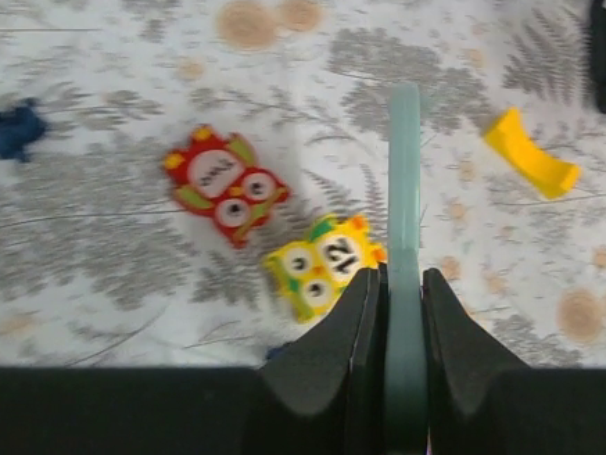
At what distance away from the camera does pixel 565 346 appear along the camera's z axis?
424 mm

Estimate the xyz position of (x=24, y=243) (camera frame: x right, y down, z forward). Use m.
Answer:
(-0.153, 0.008, 0.366)

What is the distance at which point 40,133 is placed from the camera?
372 mm

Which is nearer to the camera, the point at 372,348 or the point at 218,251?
the point at 372,348

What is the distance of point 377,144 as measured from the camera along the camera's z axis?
1.393 feet

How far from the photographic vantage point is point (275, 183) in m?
0.384

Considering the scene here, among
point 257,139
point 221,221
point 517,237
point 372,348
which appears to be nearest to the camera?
point 372,348

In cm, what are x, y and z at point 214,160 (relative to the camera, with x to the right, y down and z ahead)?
(-5.2, -4.2, 37.9)

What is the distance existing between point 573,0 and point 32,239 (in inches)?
18.18

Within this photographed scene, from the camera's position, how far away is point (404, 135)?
143 millimetres

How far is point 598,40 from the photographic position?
1.566 ft

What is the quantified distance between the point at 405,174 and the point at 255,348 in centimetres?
26.2

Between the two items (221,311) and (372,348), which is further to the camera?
(221,311)

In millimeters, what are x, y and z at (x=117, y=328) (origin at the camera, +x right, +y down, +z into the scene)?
(-103, 57, 367)

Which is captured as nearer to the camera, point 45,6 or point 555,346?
point 45,6

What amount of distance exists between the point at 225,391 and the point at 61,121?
0.380m

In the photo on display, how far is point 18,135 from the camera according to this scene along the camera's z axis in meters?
0.359

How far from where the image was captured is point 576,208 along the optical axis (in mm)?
451

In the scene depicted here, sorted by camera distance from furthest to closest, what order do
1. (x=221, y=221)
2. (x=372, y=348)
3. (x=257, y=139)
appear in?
1. (x=257, y=139)
2. (x=221, y=221)
3. (x=372, y=348)

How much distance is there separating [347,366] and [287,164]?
0.329m

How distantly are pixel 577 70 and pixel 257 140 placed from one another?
0.286m

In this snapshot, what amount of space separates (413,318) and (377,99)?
337 millimetres

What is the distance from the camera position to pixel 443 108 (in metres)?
0.442
